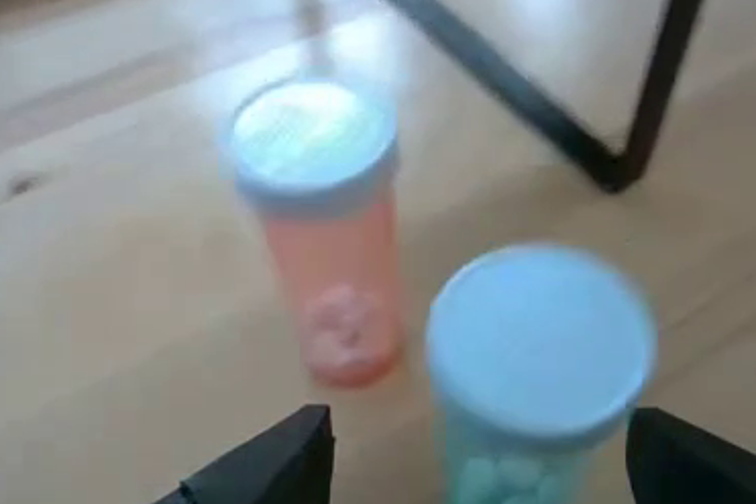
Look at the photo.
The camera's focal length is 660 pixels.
Prompt: To put the green bottle located at (528, 405) at the image centre by turning the camera, should the camera turn left or right?
Response: right

Prompt: If the green bottle located at (528, 405) is dragged toward the pink bottle located at (325, 233), which side of the green bottle located at (528, 405) trails, right or left?
Response: right

